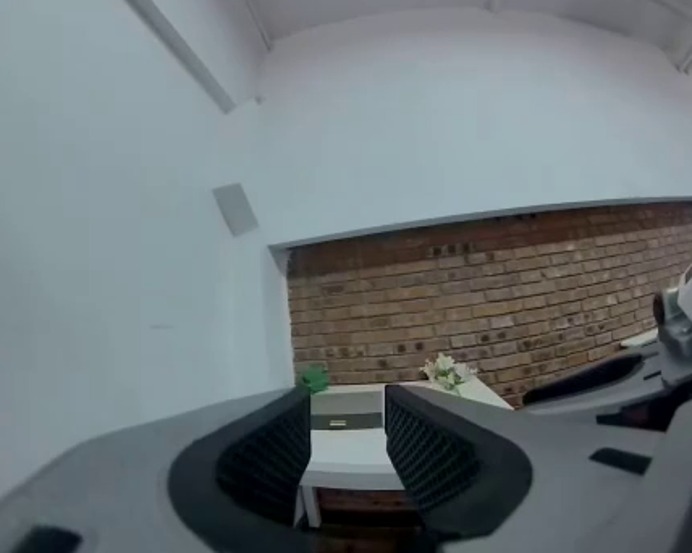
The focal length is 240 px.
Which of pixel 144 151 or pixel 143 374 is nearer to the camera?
pixel 143 374

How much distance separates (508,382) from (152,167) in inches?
62.80

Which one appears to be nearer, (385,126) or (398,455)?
(398,455)

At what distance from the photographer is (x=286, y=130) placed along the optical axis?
3.775ft

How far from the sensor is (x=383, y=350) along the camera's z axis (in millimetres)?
1040

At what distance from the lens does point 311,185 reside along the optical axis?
1.064 meters

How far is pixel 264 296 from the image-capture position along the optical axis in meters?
0.996

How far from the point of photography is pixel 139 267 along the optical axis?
23.03 inches

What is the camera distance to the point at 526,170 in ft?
2.872

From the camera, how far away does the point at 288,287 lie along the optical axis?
3.892ft

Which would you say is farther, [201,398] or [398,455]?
[201,398]

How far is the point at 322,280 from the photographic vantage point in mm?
1155

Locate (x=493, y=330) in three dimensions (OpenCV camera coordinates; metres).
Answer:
(0.641, 0.240, 0.953)

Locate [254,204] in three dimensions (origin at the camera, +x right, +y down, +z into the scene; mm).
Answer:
(-401, -314, 1005)

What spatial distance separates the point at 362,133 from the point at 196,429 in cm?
124.1

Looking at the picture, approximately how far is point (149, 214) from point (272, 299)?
58.9 centimetres

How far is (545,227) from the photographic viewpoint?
0.971 metres

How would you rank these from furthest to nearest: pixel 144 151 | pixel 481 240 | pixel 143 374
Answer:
1. pixel 481 240
2. pixel 144 151
3. pixel 143 374

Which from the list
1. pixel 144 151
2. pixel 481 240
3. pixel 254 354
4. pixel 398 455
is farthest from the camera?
pixel 481 240

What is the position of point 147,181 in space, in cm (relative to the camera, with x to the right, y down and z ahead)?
(-63.3, -29.7, 62.2)

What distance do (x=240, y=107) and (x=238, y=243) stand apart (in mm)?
714

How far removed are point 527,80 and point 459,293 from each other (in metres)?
1.269

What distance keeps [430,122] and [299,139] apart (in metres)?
0.651
